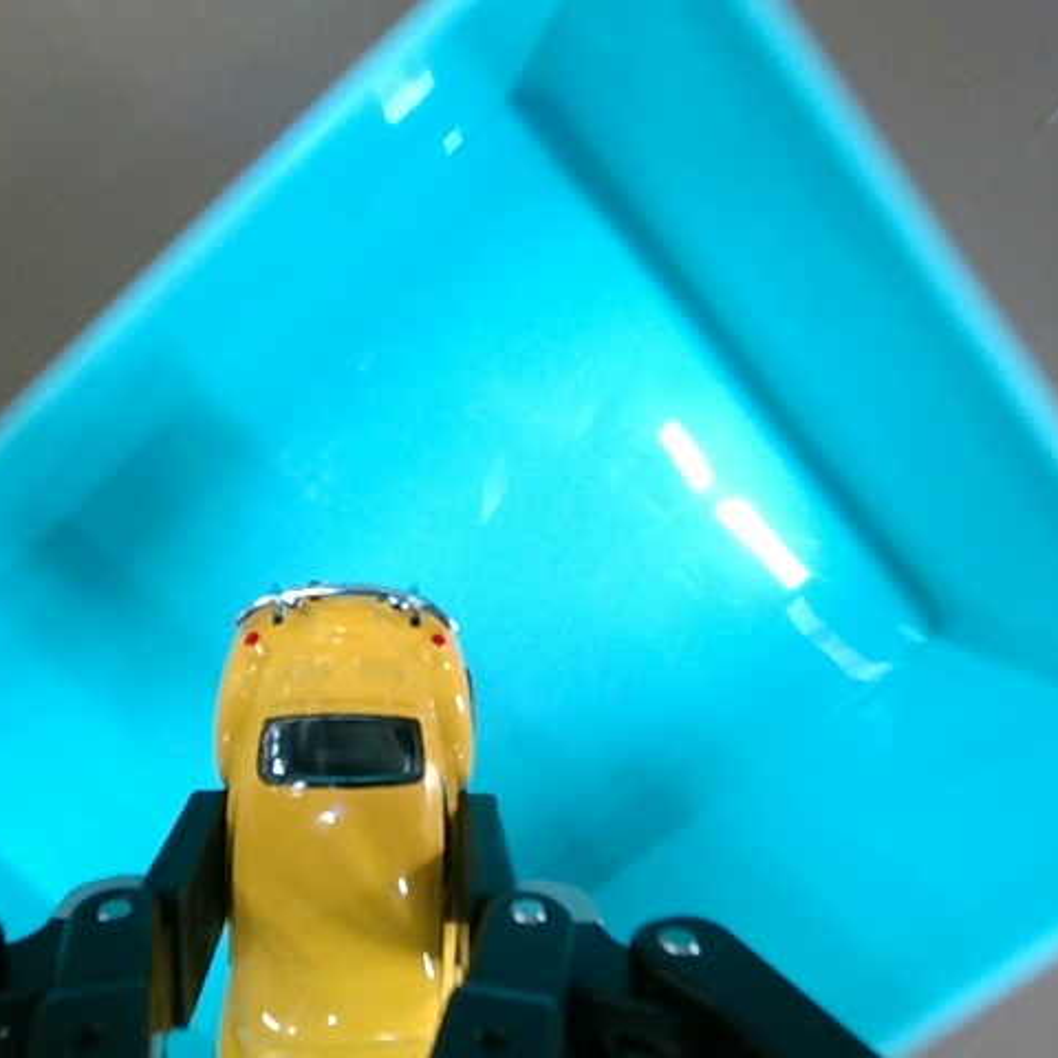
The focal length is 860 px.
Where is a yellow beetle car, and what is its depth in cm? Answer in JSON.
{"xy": [347, 693], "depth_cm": 14.9}
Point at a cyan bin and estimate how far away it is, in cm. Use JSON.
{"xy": [583, 336], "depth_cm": 26.0}
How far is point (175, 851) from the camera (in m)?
0.135
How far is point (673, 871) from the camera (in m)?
0.275
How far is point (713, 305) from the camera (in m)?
0.256
